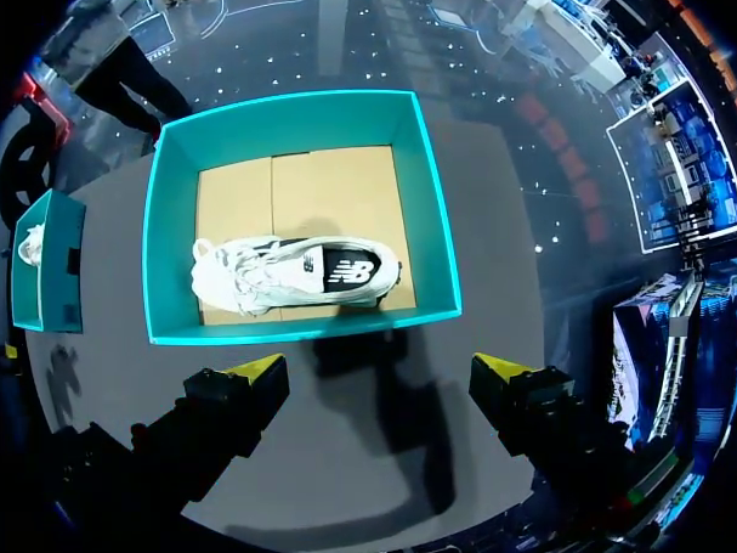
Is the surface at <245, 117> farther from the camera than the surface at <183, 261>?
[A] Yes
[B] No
[B] No
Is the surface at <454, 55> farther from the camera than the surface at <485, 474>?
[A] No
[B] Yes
[B] Yes
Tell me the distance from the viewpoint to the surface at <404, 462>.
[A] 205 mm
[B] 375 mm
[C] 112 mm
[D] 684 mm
[B] 375 mm
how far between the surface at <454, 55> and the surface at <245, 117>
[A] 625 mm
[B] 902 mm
[A] 625 mm
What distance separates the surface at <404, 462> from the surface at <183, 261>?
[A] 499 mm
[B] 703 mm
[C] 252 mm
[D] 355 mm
[A] 499 mm
